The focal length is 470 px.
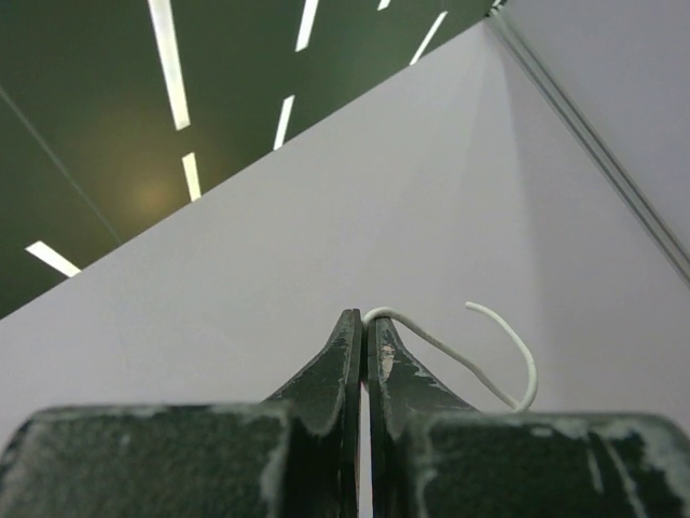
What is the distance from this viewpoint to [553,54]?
0.884m

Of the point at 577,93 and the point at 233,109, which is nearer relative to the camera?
the point at 577,93

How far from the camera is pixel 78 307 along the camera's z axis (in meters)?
0.673

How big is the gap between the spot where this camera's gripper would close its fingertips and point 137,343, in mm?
617

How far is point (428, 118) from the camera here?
0.862 meters

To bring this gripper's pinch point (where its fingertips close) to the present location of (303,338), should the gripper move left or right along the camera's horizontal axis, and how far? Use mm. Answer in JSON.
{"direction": "left", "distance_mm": 70}

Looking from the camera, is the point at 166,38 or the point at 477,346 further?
the point at 166,38

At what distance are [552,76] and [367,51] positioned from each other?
10.072 ft

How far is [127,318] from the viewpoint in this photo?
2.239 ft

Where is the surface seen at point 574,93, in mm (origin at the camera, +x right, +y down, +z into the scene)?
(456, -329, 896)

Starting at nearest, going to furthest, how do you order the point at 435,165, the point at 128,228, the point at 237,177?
the point at 237,177, the point at 435,165, the point at 128,228

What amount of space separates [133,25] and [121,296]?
2.040 meters

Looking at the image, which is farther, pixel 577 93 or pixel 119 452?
pixel 577 93

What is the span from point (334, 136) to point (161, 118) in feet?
7.866

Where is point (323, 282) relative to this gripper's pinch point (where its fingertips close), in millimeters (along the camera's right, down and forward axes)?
(-40, 18, 607)

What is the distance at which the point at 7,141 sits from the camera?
2.358 metres

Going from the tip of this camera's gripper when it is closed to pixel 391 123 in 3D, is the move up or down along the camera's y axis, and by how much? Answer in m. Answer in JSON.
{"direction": "up", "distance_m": 0.265}

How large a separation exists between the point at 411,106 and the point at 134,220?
123.53 inches

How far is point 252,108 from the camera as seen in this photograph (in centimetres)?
334.9

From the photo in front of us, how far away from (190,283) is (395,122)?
451mm

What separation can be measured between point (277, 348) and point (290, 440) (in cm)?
70.0

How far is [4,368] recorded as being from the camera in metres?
0.640

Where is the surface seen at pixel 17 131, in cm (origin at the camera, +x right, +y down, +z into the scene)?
(-158.9, -62.2, 234.7)

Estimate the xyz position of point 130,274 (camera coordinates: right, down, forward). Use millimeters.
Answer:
(-311, 23, 696)

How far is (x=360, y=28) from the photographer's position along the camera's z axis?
339.0cm

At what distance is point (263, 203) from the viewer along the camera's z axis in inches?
29.99

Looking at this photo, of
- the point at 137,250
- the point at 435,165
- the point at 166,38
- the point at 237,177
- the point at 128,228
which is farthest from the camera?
the point at 128,228
